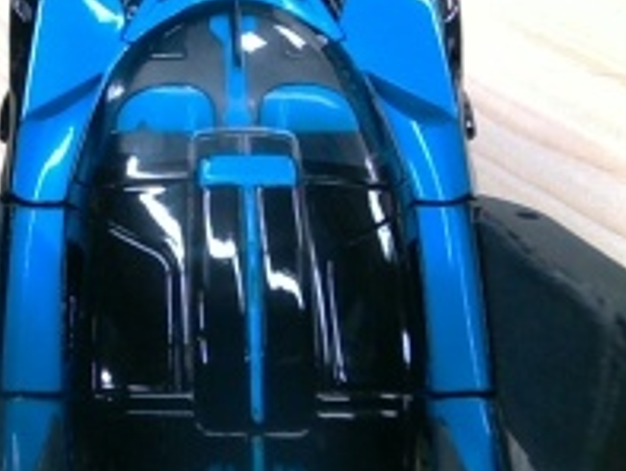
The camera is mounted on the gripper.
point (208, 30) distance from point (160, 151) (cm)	2
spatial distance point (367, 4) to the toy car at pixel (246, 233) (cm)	4
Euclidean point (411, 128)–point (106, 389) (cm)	5
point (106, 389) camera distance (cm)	8
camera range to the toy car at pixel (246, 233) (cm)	8
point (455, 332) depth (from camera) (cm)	9
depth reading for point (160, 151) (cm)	8
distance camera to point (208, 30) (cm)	9
